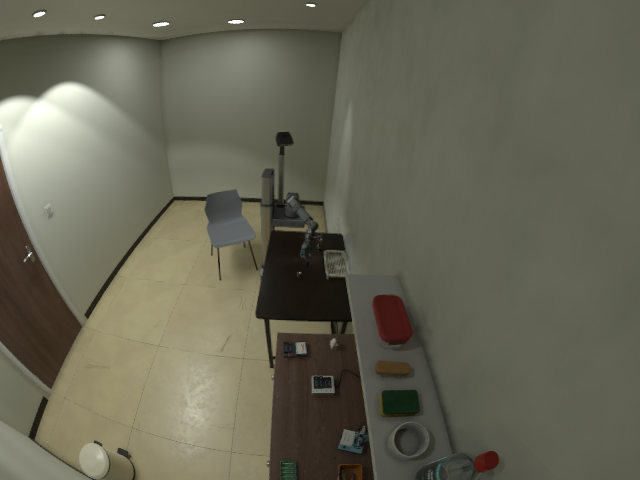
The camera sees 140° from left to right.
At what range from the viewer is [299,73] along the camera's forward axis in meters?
3.04

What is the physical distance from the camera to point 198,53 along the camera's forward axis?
272.7 cm

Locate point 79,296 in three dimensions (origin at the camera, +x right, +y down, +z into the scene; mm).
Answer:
(-2413, 567, 1787)

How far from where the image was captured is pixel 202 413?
1485mm

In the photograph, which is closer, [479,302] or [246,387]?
[479,302]

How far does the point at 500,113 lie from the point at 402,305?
22.97 inches

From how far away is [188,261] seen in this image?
9.292ft

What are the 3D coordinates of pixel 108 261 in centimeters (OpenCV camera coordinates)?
(-244.1, 24.8, 231.7)

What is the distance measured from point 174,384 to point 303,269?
55.55 inches

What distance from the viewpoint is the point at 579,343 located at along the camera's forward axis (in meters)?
0.21

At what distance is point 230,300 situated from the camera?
2443mm

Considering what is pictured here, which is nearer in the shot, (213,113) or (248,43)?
(248,43)

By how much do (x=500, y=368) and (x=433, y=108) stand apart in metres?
0.71

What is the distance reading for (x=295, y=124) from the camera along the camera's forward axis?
3.47 metres

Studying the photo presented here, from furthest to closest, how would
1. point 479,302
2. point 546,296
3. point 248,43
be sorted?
point 248,43, point 479,302, point 546,296

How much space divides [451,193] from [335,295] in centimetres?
115.8

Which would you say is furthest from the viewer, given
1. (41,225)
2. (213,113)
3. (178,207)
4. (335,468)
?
(178,207)

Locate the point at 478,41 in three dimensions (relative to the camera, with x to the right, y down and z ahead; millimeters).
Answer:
(371, -465, 405)

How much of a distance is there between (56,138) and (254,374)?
2.69m

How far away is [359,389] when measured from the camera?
42.12 inches

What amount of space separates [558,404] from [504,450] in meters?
0.16

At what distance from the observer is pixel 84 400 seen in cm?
123.0
